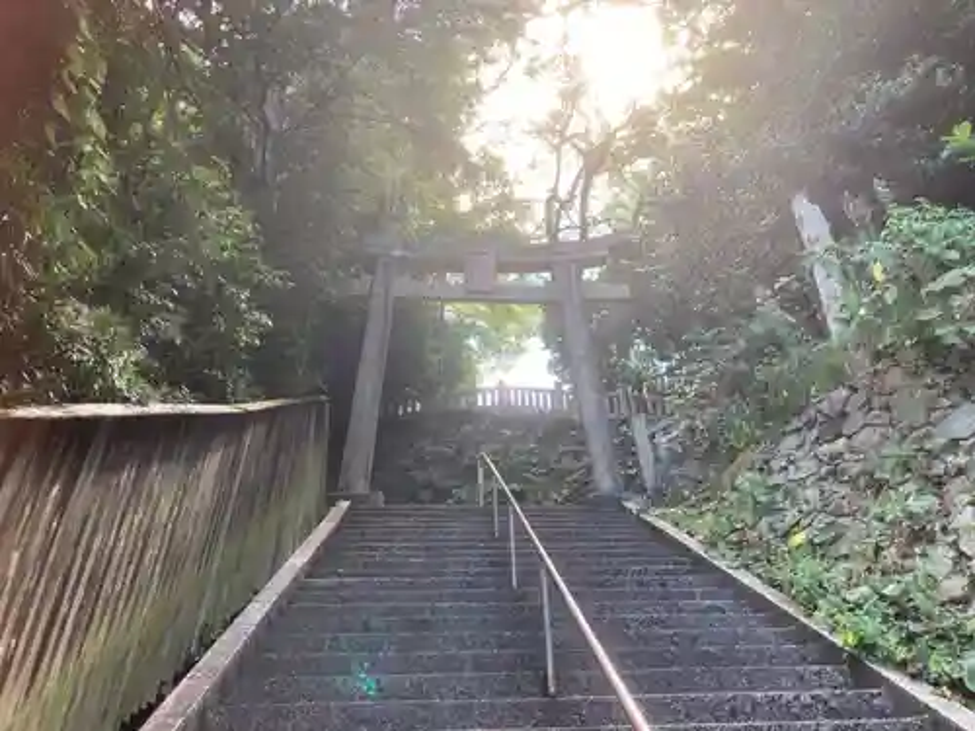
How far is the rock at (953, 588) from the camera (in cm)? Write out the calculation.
Opposite edges: (937, 588), (970, 588)
True size ≈ 14.9 cm
Size in pixels = 970 - 937 = 33 px
Focal length ≈ 850 px
Depth = focal length · true size / size in pixels = 850 · 14.9 / 33 = 383.8 cm
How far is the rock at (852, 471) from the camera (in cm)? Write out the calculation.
Opposite edges: (837, 472), (873, 469)
True size ≈ 23.0 cm
Size in pixels = √((873 - 837)² + (472 - 469)²) = 36 px
Depth = focal length · true size / size in pixels = 850 · 23.0 / 36 = 543.1 cm
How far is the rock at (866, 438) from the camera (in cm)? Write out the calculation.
Opposite edges: (856, 449), (883, 427)
True size ≈ 22.5 cm
Size in pixels = √((883 - 856)² + (449 - 427)²) = 35 px
Depth = focal length · true size / size in pixels = 850 · 22.5 / 35 = 546.4 cm
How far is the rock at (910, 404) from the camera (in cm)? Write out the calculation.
Opposite edges: (889, 404), (931, 404)
True size ≈ 25.4 cm
Size in pixels = 931 - 889 = 42 px
Depth = focal length · true size / size in pixels = 850 · 25.4 / 42 = 514.0 cm
